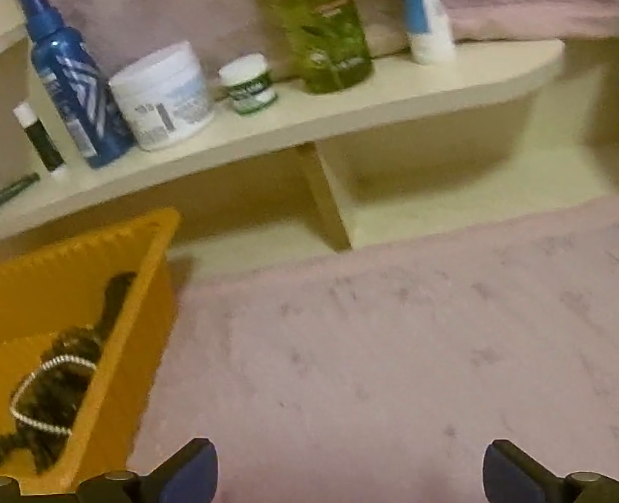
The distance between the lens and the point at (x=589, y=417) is 0.22m.
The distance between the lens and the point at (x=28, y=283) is 0.40m.
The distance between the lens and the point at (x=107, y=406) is 0.26m.
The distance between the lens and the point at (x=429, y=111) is 0.30m.
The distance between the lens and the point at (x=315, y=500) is 0.23m.
